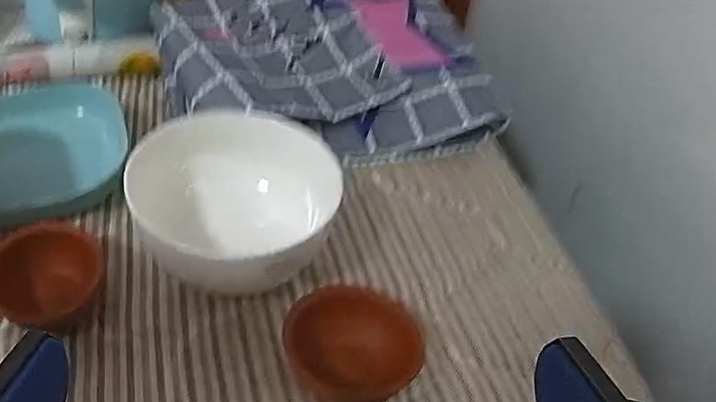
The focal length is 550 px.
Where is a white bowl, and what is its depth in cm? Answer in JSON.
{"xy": [234, 197], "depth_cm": 34.6}
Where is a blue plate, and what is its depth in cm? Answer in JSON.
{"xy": [58, 141], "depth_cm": 39.3}
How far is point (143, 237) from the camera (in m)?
0.274
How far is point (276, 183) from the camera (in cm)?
34.3
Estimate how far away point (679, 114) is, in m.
0.375
